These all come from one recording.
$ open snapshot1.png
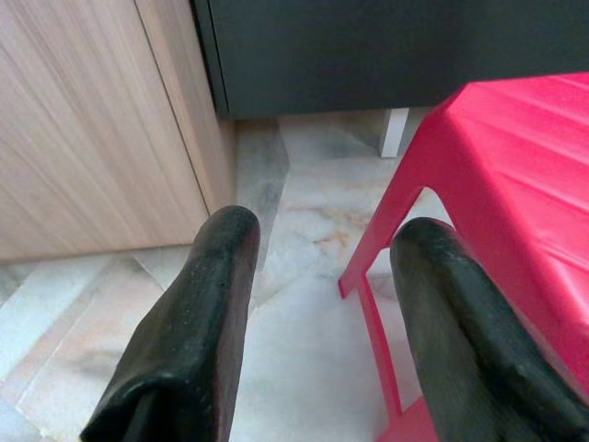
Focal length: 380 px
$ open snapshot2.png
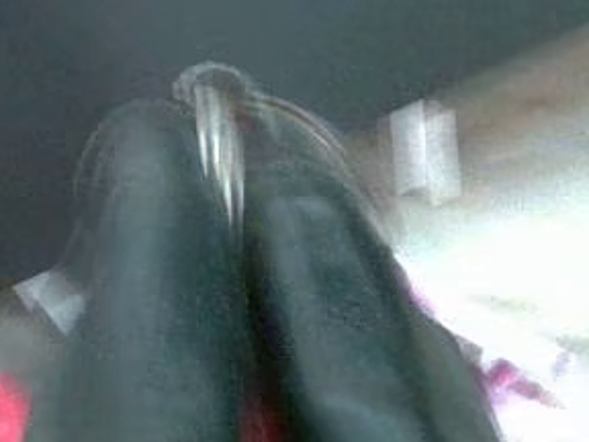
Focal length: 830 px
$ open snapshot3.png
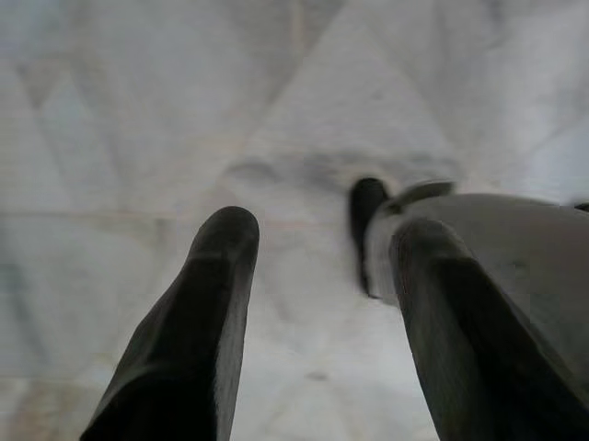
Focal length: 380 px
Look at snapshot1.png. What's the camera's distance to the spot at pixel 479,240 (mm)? about 267 millimetres
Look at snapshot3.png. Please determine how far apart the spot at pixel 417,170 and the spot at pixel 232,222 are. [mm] about 557 millimetres
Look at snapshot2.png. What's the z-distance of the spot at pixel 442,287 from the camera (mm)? about 855 millimetres
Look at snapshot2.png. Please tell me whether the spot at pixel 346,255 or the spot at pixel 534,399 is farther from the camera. the spot at pixel 534,399
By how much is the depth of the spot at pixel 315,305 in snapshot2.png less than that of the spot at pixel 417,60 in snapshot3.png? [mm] 523 millimetres
